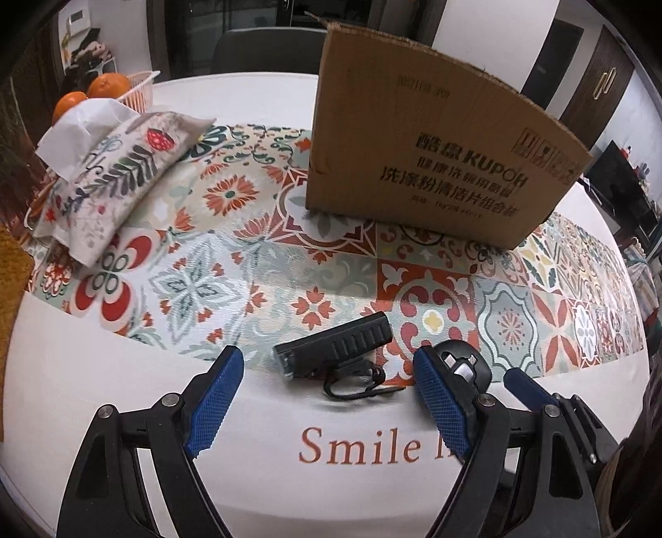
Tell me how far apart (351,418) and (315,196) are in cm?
16.0

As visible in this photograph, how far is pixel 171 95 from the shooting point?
1.131 feet

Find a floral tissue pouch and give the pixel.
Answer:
(111, 182)

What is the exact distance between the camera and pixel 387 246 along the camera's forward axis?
21.0 centimetres

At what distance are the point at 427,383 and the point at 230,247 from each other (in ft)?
0.55

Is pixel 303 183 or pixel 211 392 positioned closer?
pixel 211 392

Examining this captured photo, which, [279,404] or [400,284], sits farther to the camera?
[400,284]

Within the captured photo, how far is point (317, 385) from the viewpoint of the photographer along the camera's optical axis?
151 mm

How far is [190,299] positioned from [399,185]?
17.3cm

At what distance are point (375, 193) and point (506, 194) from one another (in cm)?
11.1

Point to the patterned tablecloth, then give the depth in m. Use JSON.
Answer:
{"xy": [231, 256], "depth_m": 0.186}

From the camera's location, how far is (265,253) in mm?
191

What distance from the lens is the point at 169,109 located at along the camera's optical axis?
1.016 ft

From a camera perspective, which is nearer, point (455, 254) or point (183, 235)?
point (183, 235)

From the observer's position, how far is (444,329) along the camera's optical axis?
180 mm

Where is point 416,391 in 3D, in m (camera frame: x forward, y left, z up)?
(0.155, -0.060, -0.075)

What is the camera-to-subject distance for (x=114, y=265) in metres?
0.17

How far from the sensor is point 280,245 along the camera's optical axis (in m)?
0.20

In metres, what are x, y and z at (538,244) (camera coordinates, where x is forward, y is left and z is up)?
(0.257, -0.288, 0.050)
